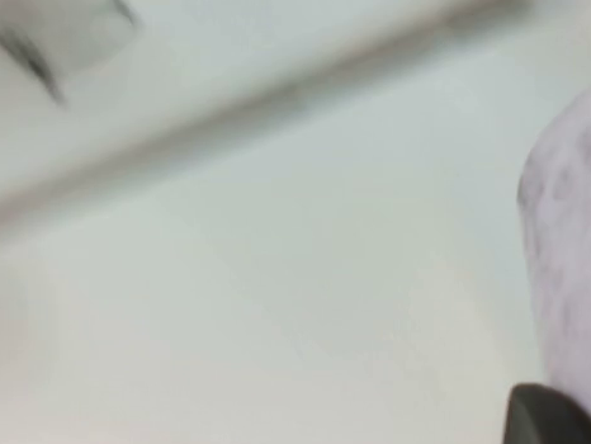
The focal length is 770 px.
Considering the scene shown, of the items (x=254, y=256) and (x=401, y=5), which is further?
(x=401, y=5)

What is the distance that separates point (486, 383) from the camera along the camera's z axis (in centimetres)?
39.7

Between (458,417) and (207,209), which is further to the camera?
(207,209)

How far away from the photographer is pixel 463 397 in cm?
39.4

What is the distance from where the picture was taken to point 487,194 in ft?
1.555

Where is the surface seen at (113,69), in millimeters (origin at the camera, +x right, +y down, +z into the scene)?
(-158, -132, 665)

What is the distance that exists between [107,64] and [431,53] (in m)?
0.283

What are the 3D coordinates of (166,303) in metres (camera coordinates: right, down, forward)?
(-0.080, 0.051, 0.476)

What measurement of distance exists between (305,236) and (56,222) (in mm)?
196

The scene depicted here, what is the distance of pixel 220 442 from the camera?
41.3 centimetres

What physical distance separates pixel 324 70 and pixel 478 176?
0.555 feet

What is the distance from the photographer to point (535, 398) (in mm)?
110

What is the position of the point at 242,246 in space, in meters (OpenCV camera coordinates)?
(-0.034, 0.016, 0.491)

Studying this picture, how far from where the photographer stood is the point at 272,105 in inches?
22.99

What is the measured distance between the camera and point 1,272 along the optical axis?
0.532 m

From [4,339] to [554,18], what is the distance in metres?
0.442

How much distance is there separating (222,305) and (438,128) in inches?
7.41

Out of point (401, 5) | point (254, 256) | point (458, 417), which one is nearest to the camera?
point (458, 417)

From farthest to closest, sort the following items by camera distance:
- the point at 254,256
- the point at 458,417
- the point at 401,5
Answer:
the point at 401,5 → the point at 254,256 → the point at 458,417

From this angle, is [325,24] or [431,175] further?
[325,24]

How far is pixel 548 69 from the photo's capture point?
535mm

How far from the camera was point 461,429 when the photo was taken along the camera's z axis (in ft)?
1.261

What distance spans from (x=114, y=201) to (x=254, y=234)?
0.121m
